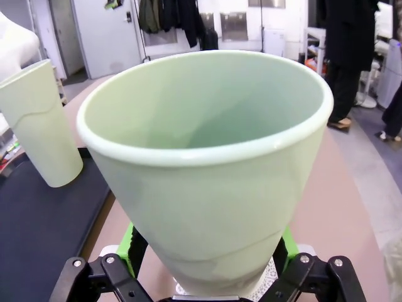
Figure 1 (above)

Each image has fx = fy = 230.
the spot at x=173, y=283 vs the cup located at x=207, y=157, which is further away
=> the spot at x=173, y=283
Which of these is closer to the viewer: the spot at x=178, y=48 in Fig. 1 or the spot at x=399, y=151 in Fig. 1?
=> the spot at x=399, y=151 in Fig. 1
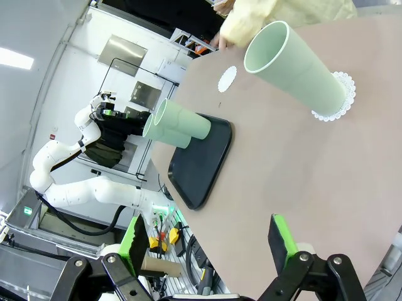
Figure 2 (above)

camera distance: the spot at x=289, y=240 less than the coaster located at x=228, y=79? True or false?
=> true
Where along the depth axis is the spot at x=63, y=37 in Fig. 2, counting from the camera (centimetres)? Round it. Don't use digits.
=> three hundred two centimetres
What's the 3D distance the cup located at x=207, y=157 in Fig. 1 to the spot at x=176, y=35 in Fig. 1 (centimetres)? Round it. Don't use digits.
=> four hundred three centimetres
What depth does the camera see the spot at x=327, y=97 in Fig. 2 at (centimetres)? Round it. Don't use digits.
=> twenty-nine centimetres
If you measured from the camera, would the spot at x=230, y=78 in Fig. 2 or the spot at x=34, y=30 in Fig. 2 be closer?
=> the spot at x=230, y=78 in Fig. 2
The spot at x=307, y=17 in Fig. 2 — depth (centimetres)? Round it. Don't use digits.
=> fifty-eight centimetres
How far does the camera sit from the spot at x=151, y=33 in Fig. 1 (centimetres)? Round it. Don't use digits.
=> three hundred twenty-nine centimetres
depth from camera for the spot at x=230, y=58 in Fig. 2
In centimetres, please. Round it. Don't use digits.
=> seventy-three centimetres
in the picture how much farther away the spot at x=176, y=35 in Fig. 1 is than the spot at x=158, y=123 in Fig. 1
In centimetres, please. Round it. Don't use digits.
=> three hundred thirty-six centimetres
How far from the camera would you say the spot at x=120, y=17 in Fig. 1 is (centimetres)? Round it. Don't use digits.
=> three hundred twenty centimetres
